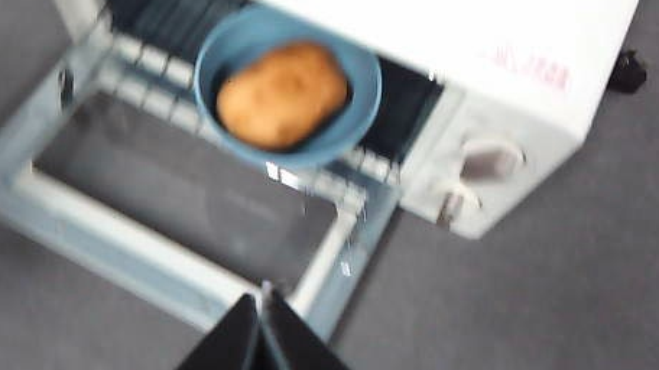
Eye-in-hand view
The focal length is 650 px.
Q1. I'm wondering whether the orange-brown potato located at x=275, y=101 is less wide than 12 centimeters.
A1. yes

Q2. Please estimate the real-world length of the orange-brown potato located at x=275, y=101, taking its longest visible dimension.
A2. about 8.3 centimeters

